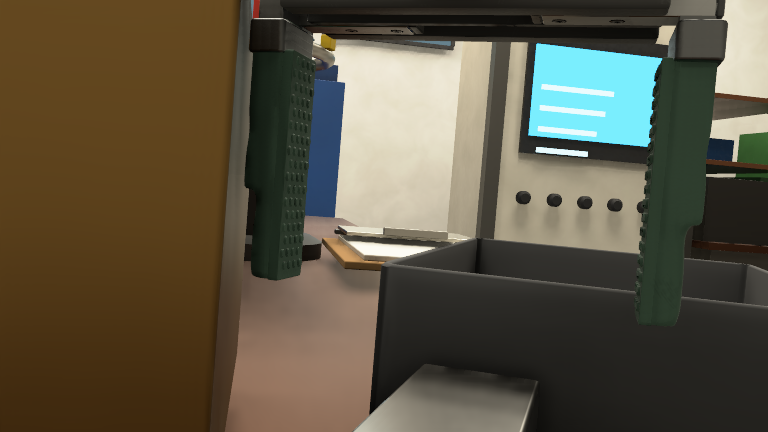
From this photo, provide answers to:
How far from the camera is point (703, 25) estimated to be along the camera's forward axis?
7.48 inches

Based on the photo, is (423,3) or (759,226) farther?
(759,226)

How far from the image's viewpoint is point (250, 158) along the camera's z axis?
232mm

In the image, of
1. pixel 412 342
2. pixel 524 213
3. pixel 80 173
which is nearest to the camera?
pixel 80 173

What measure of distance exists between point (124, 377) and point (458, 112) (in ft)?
18.541

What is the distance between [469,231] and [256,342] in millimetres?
4687

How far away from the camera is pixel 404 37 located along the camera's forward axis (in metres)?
0.245

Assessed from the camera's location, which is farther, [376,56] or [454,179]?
[376,56]

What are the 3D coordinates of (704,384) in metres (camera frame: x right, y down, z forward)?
(0.125, 0.066, 0.277)

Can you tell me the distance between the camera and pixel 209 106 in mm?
160

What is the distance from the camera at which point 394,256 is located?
88.0cm

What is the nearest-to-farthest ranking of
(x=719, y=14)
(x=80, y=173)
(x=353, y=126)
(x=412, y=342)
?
(x=80, y=173) → (x=719, y=14) → (x=412, y=342) → (x=353, y=126)

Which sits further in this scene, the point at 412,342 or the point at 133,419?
the point at 412,342

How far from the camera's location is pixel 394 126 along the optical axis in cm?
734.6

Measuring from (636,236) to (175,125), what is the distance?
203.39 inches

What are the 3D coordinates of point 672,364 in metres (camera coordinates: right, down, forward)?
(0.114, 0.058, 0.280)

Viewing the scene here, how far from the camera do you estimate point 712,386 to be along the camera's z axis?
276 millimetres

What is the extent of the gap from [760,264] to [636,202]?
0.952 meters

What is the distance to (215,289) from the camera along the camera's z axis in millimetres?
163

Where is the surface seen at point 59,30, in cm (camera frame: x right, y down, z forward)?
(-7.0, -4.0, 15.4)

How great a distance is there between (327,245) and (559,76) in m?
4.023

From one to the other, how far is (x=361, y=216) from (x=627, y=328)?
706.2 centimetres

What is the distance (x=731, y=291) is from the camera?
19.98 inches
